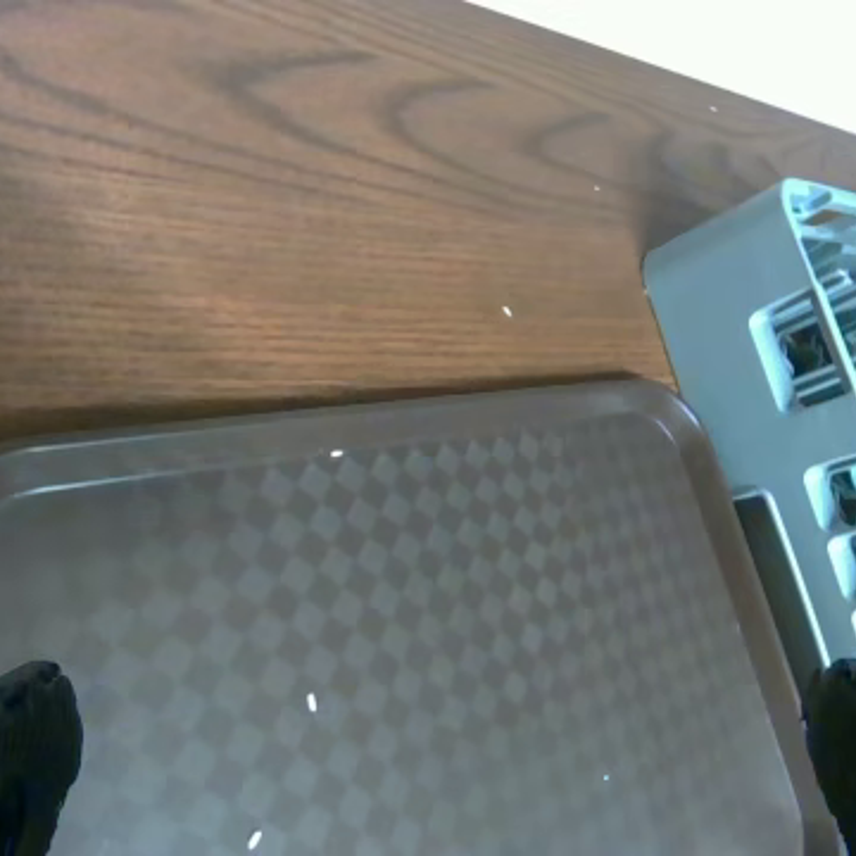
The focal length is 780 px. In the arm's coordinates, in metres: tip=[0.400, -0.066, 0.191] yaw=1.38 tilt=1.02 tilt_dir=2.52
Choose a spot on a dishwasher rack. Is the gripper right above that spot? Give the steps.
Dishwasher rack: at (800, 281)
Where the gripper would land: (79, 741)
Error right in the picture ~ 0.317 m
Error up in the picture ~ 0.251 m
Picture right, in the arm's axes = (cos(yaw), sin(yaw)) = (cos(1.38), sin(1.38)) = (0.190, 0.982)
Picture up, in the arm's axes = (-sin(yaw), cos(yaw)) = (-0.982, 0.190)
Move = error right * picture right + error up * picture up = 0.317 * (0.190, 0.982) + 0.251 * (-0.982, 0.190) = (-0.186, 0.359) m
New position = tip + move = (0.400, -0.066) + (-0.186, 0.359) = (0.214, 0.293) m
Distance to move = sqrt((-0.186)**2 + 0.359**2) = 0.404 m
Lined up (within 0.02 m)? 0.404 >= 0.02, so no
